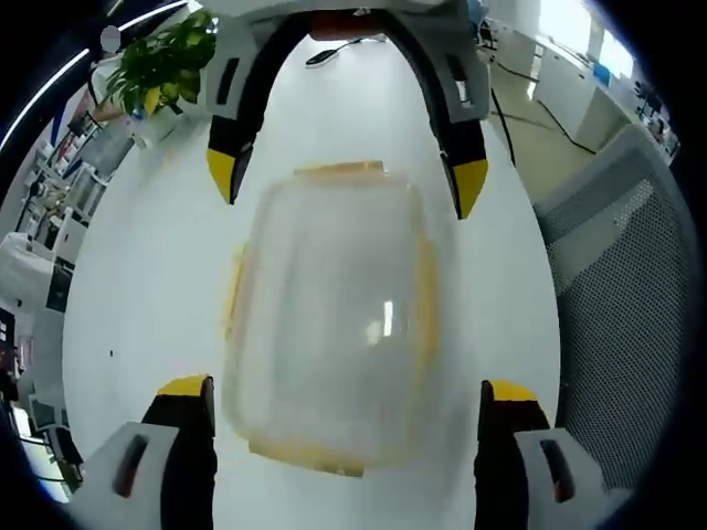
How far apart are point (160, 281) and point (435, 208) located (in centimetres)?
34.5

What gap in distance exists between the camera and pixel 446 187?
0.214 metres

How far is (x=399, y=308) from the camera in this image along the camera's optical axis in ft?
0.594

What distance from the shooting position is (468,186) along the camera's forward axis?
110 mm

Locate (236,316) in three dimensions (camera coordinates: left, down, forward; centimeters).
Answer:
(10.8, 4.1, 20.1)

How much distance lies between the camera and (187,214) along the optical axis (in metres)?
0.268

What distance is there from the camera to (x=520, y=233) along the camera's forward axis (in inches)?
7.29

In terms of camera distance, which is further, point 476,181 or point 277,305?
point 277,305

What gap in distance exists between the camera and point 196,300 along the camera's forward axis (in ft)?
0.705

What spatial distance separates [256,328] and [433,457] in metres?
0.188

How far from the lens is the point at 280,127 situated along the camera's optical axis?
29.9 cm

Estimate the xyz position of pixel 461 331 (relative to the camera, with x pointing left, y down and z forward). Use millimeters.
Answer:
(-87, 47, 167)

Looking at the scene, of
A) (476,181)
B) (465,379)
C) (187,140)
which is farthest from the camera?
(187,140)

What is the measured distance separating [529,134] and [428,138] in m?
1.982

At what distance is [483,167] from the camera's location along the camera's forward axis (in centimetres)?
10.1

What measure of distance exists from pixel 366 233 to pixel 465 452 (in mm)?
212

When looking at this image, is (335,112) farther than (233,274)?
Yes
